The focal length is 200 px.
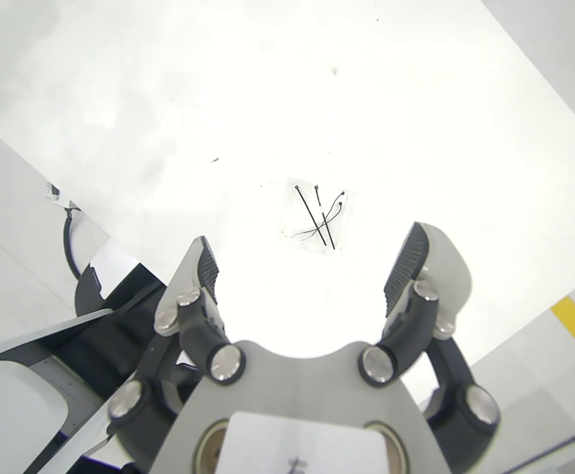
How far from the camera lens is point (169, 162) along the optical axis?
0.303 meters

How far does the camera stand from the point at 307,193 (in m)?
0.299

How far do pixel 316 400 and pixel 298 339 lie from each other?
1.072ft

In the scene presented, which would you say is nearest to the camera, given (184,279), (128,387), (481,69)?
(128,387)

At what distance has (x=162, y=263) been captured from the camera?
1.076 ft

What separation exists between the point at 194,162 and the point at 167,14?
7.65 inches

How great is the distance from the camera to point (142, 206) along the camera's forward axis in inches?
12.39

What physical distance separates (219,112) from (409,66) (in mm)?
266

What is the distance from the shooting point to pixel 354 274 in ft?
1.035

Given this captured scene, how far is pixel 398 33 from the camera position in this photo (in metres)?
0.259

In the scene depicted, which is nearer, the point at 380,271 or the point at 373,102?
the point at 373,102

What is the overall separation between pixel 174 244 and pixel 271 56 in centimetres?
31.5

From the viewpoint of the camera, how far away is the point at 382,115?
0.906ft

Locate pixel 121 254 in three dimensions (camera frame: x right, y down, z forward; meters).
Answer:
(-0.612, 0.111, 0.668)

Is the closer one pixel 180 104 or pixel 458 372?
pixel 458 372

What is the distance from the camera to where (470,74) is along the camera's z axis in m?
0.262

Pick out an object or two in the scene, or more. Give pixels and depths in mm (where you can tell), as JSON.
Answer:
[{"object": "tabletop", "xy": [179, 89], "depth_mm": 285}, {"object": "zip ties", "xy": [319, 217]}]

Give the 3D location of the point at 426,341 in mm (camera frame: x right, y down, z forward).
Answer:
(40, 40, 66)
